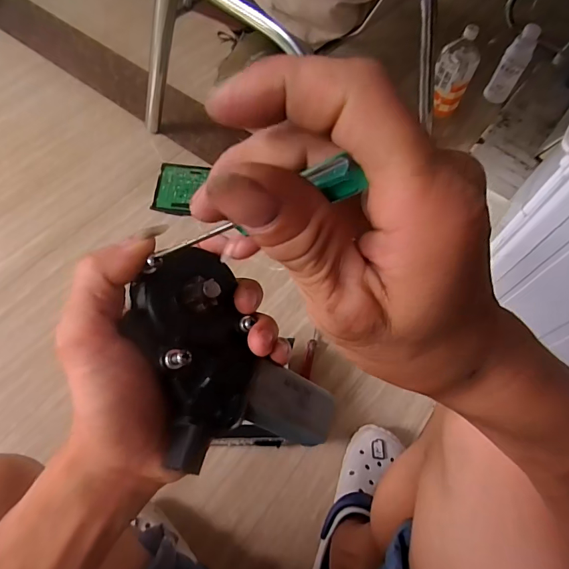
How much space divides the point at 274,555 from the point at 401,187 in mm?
679

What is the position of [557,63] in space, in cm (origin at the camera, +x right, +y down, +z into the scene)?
(68.5, -55.2, 100.8)

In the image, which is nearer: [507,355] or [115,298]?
[507,355]

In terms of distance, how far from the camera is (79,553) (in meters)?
0.20

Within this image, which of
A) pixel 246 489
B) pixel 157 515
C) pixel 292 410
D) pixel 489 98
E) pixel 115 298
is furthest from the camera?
pixel 489 98

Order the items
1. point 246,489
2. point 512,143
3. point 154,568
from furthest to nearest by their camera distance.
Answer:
1. point 512,143
2. point 246,489
3. point 154,568

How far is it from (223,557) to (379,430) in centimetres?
30.7

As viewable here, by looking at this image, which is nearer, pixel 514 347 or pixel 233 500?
pixel 514 347

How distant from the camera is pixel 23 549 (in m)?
0.19

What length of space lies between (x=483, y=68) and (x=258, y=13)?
91.7 cm

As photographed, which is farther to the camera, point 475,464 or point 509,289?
point 509,289

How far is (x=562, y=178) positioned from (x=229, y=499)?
0.63 m

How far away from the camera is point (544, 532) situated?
24.2cm

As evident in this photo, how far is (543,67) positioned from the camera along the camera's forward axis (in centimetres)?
97.0

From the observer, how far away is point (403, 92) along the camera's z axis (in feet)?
3.67

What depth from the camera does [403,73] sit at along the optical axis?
1096 mm

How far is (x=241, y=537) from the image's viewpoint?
0.63m

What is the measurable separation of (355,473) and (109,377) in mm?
527

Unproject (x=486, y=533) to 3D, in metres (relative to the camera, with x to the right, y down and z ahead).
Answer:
(0.137, 0.169, 0.274)

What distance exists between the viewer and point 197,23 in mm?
1199

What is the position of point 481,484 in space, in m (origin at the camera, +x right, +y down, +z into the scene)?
(0.133, 0.135, 0.272)

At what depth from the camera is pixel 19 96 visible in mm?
1027

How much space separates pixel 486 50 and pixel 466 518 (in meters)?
1.37
